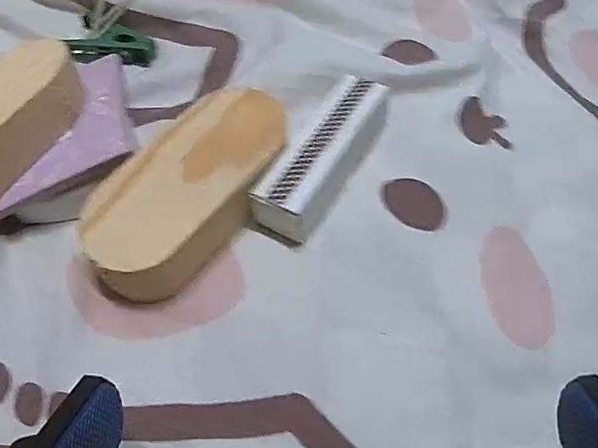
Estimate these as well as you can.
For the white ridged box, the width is one inch.
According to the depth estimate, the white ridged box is seven inches from the camera.
